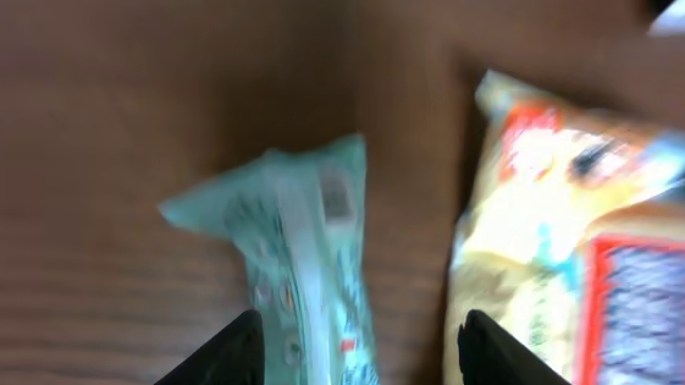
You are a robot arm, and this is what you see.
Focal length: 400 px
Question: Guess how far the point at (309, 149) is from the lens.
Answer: 18.3 cm.

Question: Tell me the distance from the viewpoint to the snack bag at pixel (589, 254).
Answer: 15.5 cm.

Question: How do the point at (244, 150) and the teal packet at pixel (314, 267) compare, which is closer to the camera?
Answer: The teal packet at pixel (314, 267).

